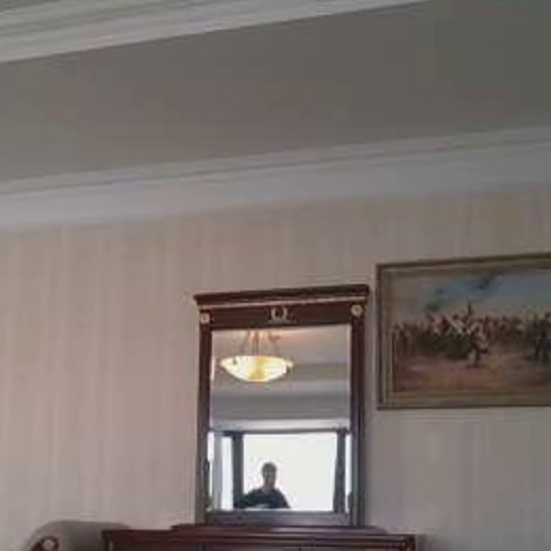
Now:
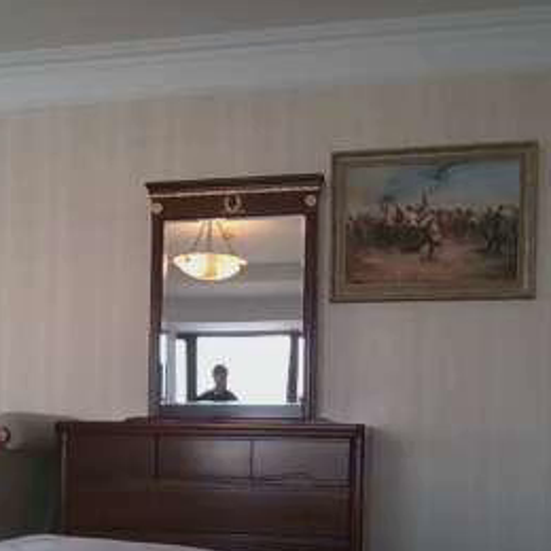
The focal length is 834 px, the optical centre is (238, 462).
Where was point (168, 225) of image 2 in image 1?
[215, 335]
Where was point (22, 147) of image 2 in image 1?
[76, 262]
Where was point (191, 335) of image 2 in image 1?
[238, 433]
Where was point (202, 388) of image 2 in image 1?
[249, 487]
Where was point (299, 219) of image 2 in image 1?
[346, 328]
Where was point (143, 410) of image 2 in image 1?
[189, 517]
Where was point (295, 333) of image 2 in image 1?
[342, 431]
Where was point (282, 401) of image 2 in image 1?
[330, 505]
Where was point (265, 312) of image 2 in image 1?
[313, 411]
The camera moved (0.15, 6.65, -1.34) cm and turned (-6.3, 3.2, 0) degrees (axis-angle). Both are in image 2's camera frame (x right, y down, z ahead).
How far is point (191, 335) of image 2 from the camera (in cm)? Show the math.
Same point in image 1: (238, 433)
Lens distortion: small
Corrected for the turn = (238, 433) rotated by (6.3, -3.2, 0) degrees = (191, 340)
Disparity in y = 340 − 335 = 5 px, too small to triangulate
Depth by eye ≈ 345.4 cm
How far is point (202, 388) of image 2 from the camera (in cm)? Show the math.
Same point in image 1: (249, 487)
Lens distortion: small
Corrected for the turn = (249, 487) rotated by (6.3, -3.2, 0) degrees = (202, 395)
Disparity in y = 395 − 388 = 7 px, too small to triangulate
Depth by eye ≈ 345.4 cm
